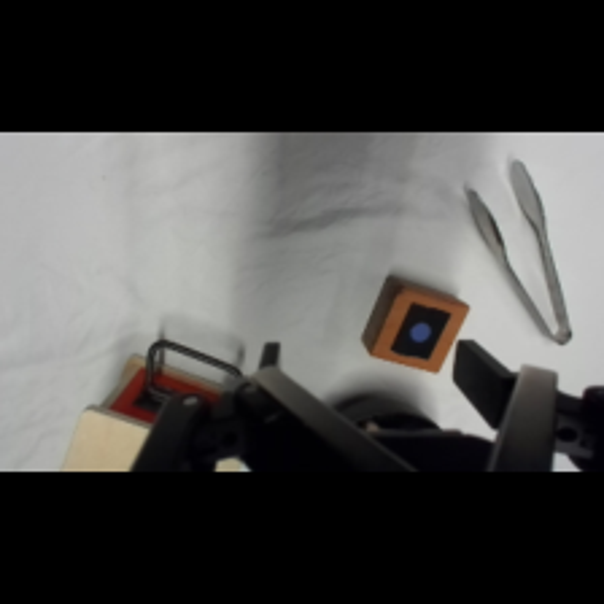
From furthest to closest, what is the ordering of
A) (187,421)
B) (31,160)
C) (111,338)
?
(111,338)
(31,160)
(187,421)

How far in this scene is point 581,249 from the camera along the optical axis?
386 mm

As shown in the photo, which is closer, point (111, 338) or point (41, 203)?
point (41, 203)

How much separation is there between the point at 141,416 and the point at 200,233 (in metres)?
0.196

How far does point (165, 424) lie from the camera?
0.091 metres

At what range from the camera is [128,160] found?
0.322 m

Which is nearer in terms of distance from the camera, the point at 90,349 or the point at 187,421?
the point at 187,421

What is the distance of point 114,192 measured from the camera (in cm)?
33.0

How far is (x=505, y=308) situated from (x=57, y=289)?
1.707 ft

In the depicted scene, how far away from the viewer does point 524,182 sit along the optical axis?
0.348 m

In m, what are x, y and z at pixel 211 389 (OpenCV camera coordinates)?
(-0.113, 0.103, 0.403)

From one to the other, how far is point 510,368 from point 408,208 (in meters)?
0.258

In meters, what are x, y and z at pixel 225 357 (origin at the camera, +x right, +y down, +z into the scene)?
(-0.096, 0.063, 0.400)

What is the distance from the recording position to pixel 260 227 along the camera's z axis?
1.162ft

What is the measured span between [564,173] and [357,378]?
33.1cm

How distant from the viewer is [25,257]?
0.342 m

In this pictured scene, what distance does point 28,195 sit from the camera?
324 millimetres

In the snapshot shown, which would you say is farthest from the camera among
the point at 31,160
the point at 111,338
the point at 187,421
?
the point at 111,338

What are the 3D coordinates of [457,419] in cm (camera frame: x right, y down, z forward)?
(21.6, 15.9, 45.7)

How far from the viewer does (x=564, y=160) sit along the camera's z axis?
353 millimetres

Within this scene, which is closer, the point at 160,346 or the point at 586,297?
the point at 160,346

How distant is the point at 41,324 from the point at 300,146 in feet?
1.136
